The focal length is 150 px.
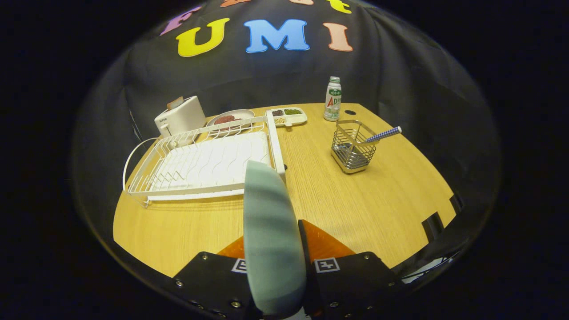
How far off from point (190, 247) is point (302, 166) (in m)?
0.309

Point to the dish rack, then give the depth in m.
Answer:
(204, 164), 0.333 m

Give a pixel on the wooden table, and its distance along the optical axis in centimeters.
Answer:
[364, 209], 22.7 centimeters

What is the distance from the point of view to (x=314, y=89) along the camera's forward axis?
72.9 cm

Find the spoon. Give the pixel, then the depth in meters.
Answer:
(382, 134), 0.205 meters

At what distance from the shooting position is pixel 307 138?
42.1 cm

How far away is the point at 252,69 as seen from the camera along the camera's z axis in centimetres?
57.3

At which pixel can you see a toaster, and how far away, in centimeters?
(180, 116), 34.5 centimeters

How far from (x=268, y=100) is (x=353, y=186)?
0.691m

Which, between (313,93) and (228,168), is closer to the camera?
(228,168)

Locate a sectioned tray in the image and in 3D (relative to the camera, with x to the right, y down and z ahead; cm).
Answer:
(287,116), at (-0.2, -20.5, 50.3)

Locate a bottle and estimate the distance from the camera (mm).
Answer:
(332, 98), 428 mm

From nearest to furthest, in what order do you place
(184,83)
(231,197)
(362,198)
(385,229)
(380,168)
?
(385,229) < (362,198) < (231,197) < (380,168) < (184,83)

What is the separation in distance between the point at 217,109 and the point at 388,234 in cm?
89.8

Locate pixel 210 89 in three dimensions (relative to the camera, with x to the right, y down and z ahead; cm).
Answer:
(-41.0, -46.1, 58.6)

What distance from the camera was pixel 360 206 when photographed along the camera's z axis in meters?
0.233

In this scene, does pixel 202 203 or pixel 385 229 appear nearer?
pixel 385 229

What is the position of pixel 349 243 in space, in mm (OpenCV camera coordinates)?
(95, 139, 181)

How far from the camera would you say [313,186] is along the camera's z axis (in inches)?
11.05

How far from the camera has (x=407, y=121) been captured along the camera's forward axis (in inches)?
24.53

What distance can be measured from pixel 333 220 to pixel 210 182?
265mm

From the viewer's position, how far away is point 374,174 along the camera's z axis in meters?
0.289

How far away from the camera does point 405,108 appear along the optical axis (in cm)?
60.2
